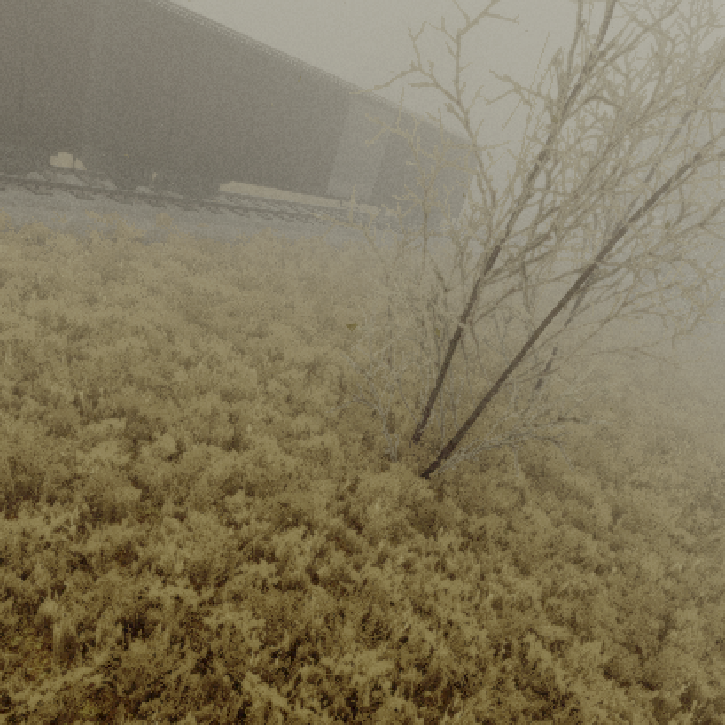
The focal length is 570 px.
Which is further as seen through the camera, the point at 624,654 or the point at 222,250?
the point at 222,250

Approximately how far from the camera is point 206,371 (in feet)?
30.7

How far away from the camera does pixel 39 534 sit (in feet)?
18.6

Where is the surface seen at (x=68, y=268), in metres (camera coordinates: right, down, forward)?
(-5.69, -1.80, 12.01)

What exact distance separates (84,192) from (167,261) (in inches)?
143

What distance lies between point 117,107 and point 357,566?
43.9 ft

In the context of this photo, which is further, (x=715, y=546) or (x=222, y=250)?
(x=222, y=250)

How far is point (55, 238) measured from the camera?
1362cm

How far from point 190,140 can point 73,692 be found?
15.0 m

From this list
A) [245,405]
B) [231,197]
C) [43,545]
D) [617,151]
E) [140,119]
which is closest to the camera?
[43,545]

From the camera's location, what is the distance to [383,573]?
665cm

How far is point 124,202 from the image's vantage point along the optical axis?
1643 cm

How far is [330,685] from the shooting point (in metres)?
5.34

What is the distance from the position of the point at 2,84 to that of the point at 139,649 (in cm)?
1274

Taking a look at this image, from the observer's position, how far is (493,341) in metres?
17.4

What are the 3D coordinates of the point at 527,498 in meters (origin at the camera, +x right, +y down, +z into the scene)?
(2.81, 2.32, 9.21)

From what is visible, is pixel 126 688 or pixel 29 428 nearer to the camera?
pixel 126 688

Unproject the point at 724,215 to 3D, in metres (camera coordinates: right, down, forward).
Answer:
(17.96, -7.26, 26.77)

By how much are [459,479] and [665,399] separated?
1131 centimetres

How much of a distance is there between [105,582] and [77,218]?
11.6m

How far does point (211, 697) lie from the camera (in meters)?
5.15

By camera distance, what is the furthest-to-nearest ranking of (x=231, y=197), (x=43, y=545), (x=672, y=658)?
(x=231, y=197) > (x=672, y=658) > (x=43, y=545)

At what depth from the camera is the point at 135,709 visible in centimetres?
490
